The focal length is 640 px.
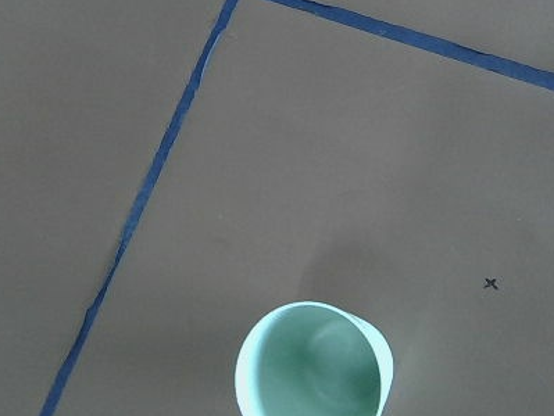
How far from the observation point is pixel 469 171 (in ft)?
1.245

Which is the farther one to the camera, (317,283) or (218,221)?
(218,221)

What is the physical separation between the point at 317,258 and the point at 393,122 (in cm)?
9.8

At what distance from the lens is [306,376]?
39.4cm

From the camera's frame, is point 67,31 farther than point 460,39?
Yes

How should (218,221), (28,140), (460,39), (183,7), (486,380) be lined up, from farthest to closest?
1. (28,140)
2. (183,7)
3. (218,221)
4. (460,39)
5. (486,380)

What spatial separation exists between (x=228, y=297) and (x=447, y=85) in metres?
0.194

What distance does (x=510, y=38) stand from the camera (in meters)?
0.381

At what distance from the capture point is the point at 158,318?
0.439 metres

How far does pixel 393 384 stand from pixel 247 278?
0.113 m

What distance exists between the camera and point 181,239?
44.0 centimetres

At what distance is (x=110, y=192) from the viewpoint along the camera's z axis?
464 mm

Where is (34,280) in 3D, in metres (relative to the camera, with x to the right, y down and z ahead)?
(-0.178, 0.053, 0.477)

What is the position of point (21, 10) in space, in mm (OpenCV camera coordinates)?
(-205, -159, 515)

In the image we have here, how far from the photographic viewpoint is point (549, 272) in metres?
0.358

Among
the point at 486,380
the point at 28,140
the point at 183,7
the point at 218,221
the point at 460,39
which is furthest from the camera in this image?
the point at 28,140

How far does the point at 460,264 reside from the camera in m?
0.375

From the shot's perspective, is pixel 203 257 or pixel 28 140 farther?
pixel 28 140

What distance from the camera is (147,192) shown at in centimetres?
45.4

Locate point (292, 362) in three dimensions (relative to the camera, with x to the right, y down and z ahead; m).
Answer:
(0.009, 0.092, 0.387)

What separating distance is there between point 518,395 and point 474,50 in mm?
204

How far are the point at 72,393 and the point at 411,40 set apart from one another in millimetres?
331

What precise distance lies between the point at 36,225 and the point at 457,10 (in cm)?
33.3
